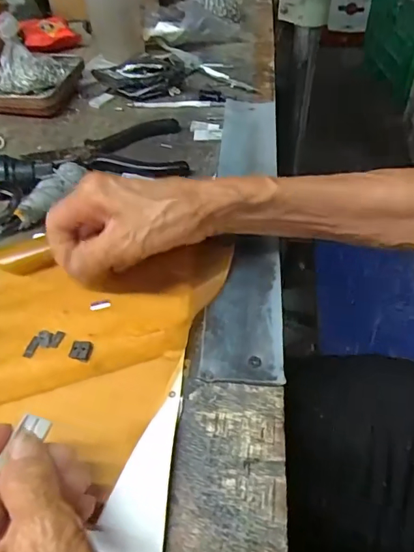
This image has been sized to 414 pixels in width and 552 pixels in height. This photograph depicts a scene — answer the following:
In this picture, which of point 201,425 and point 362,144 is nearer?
point 201,425

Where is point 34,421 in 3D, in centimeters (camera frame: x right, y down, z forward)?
(-8.0, 6.8, 22.5)

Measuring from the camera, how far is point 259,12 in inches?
29.28

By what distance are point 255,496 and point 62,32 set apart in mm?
635

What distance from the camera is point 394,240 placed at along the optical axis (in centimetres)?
32.9

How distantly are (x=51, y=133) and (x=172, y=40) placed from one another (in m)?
0.24

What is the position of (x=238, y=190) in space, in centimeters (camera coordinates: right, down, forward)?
(1.9, -5.3, 29.3)

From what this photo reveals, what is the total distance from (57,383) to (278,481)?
0.455 ft

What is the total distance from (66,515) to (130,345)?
138mm

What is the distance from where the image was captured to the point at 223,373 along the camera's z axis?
28.7 centimetres

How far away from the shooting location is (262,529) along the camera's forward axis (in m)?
0.23

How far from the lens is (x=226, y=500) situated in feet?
0.80

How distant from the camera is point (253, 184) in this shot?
0.976 ft

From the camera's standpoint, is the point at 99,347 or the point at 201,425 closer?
the point at 201,425

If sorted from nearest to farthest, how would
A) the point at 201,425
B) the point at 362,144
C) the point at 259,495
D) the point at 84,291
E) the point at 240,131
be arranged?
the point at 259,495, the point at 201,425, the point at 84,291, the point at 240,131, the point at 362,144

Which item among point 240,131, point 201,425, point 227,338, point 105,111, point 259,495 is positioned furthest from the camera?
point 105,111

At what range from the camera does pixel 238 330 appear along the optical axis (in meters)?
0.31

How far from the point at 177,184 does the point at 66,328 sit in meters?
0.12

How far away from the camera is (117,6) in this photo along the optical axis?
0.58m

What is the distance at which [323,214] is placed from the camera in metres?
0.32

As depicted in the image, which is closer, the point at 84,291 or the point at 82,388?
the point at 82,388

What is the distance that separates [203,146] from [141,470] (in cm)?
32.0

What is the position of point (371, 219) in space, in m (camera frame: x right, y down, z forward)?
(0.111, -0.038, 0.320)
